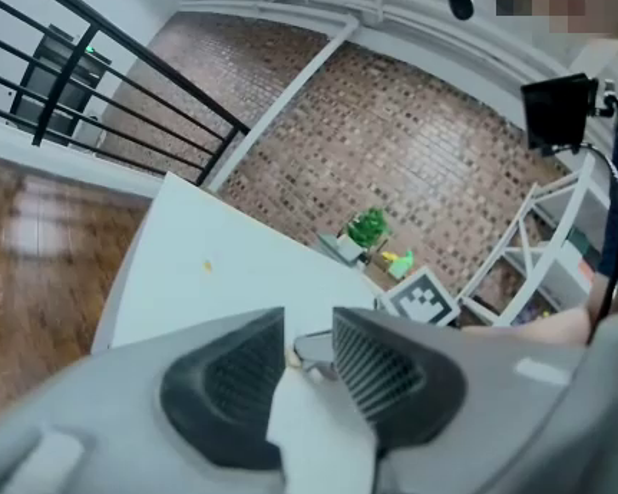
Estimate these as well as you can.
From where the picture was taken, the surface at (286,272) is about 48.5 centimeters away.
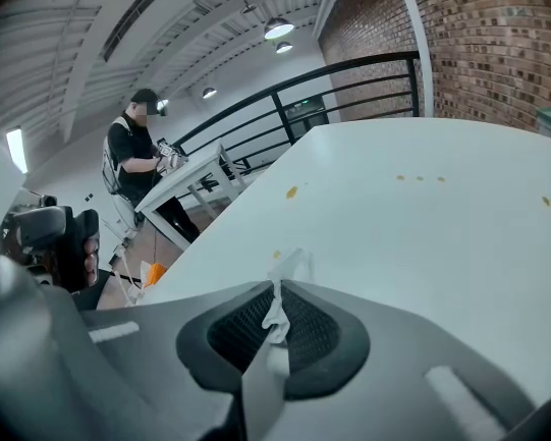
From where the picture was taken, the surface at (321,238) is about 13.5 centimeters away.
